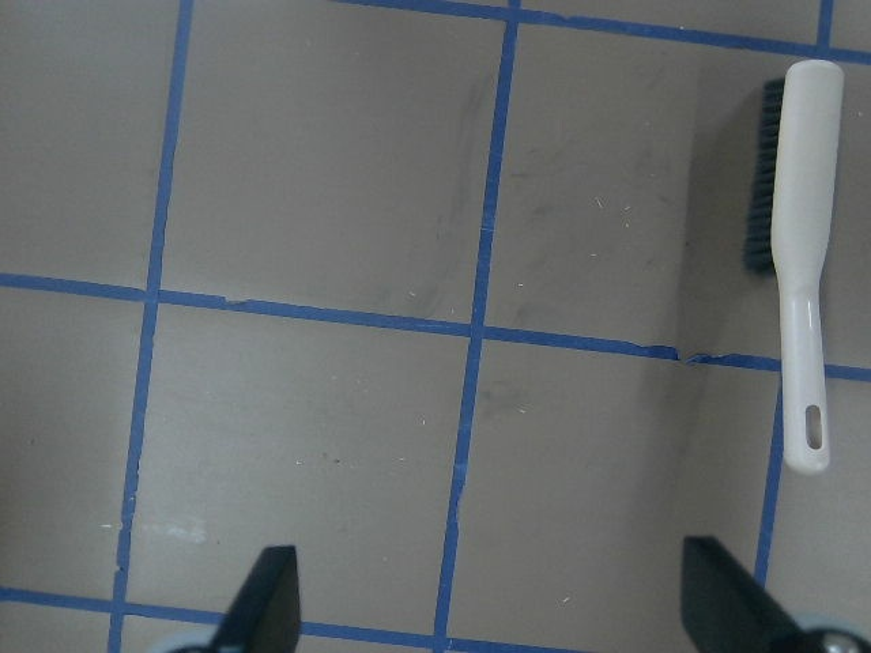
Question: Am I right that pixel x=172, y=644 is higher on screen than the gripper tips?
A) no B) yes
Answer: A

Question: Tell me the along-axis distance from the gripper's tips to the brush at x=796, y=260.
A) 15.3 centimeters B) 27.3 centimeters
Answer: B

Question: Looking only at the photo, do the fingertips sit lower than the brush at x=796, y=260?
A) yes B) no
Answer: A

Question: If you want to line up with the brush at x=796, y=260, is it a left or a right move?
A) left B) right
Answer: B

